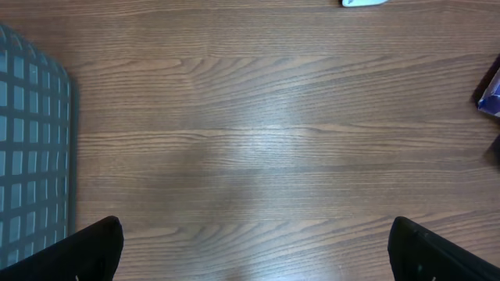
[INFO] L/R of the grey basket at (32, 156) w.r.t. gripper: Left
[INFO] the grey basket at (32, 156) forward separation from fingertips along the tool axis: 0.20 metres
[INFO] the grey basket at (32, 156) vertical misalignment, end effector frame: Down by 0.08 metres
